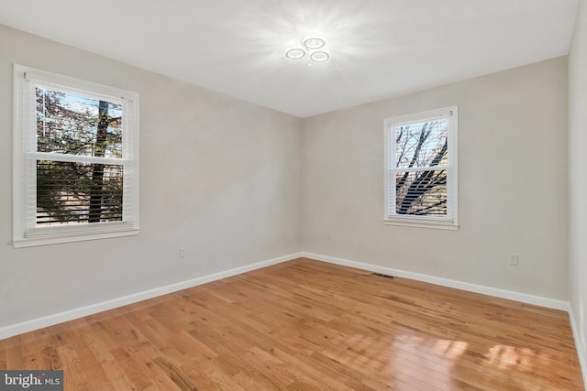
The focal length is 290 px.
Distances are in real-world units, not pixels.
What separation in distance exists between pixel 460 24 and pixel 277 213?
3440mm

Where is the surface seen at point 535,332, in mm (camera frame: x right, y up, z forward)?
(2035, -1158, 2445)

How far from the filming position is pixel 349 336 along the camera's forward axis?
2.40 metres

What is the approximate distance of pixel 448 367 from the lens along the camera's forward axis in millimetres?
1976

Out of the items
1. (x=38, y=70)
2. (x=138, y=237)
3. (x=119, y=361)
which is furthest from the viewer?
(x=138, y=237)

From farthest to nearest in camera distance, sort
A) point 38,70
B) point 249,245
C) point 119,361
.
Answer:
point 249,245, point 38,70, point 119,361

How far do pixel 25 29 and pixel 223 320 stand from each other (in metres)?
3.03

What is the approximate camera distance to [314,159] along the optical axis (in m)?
5.10

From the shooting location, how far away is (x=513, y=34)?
248 cm

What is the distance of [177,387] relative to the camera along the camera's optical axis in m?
1.79

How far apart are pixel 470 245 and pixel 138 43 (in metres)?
4.12

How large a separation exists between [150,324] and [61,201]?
1.39 m

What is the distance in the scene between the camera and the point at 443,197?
3697 mm

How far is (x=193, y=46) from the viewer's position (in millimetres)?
2680

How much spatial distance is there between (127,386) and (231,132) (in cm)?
313

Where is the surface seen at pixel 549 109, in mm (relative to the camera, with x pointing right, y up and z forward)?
(2610, 878, 2957)

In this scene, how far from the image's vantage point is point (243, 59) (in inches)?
116

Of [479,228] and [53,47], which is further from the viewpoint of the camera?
[479,228]

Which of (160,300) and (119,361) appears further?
(160,300)

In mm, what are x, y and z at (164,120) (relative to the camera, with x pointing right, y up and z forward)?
(-1502, 877, 3387)

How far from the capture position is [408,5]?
2111mm

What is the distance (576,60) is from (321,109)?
121 inches
